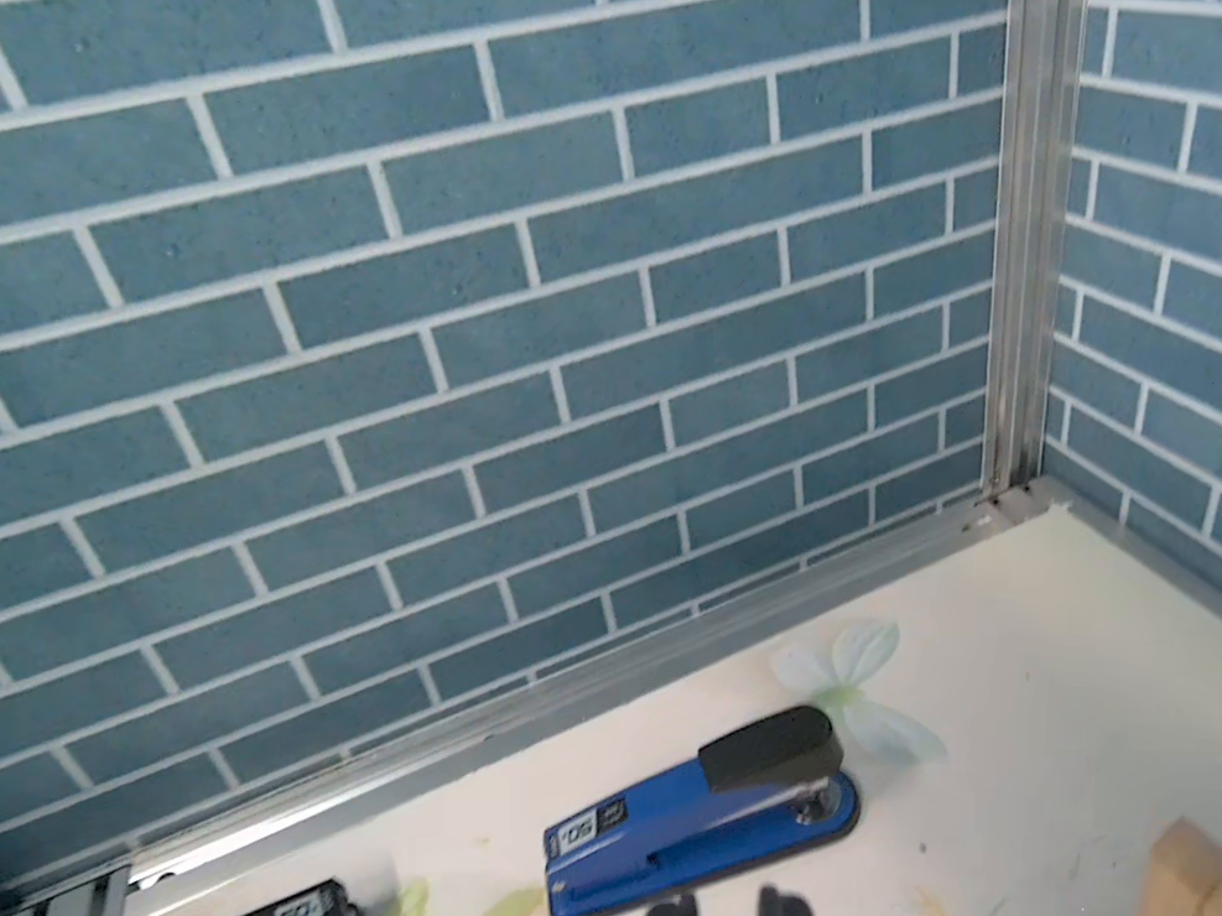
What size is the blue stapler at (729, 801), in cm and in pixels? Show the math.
Physical size ≈ 14.4 cm
Opposite edges: (546, 864), (841, 764)
Size in pixels = √((841 - 546)² + (864 - 764)²) = 311 px
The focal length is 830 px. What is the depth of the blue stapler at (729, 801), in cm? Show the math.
Depth = focal length · physical size / size in pixels = 830 · 14.4 / 311 = 38.4 cm
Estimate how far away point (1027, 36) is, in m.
0.51
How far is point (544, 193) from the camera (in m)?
0.44
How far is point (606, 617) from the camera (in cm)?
59.0
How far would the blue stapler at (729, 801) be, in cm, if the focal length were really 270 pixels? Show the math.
Depth = focal length · physical size / size in pixels = 270 · 14.4 / 311 = 12.5 cm
